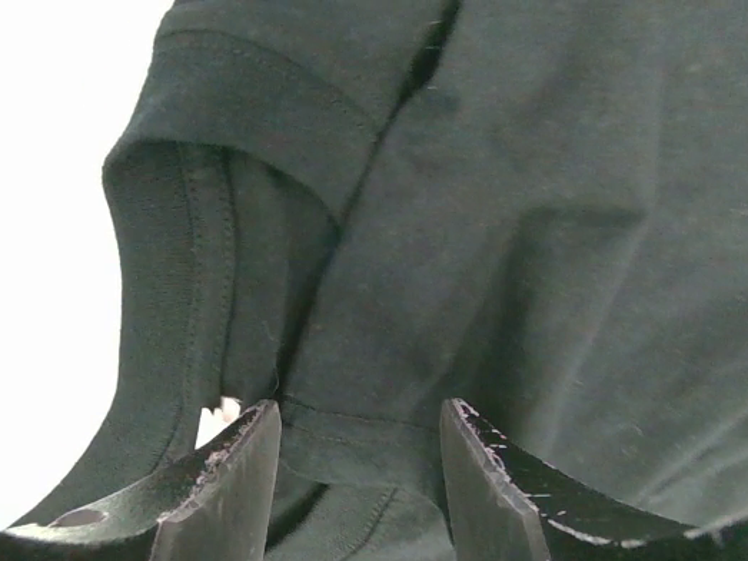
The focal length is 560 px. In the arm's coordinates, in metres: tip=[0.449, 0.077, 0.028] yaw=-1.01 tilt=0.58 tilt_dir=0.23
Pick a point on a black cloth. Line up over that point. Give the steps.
Black cloth: at (535, 211)
Going straight down, the gripper lands at: (351, 402)
Error right in the picture ≈ 0.048 m
Error up in the picture ≈ 0.052 m
Picture right, in the arm's axes = (cos(yaw), sin(yaw)) = (cos(-1.01), sin(-1.01)) = (0.532, -0.847)
Picture up, in the arm's axes = (-sin(yaw), cos(yaw)) = (0.847, 0.532)
Move = error right × picture right + error up × picture up = 0.048 × (0.532, -0.847) + 0.052 × (0.847, 0.532) = (0.070, -0.013) m
Goal = tip + move = (0.449, 0.077) + (0.070, -0.013) = (0.519, 0.064) m
Distance to move = √(0.070² + (-0.013)²) = 0.071 m
Already lined up (within 0.02 m)? 0.071 ≥ 0.02, so no
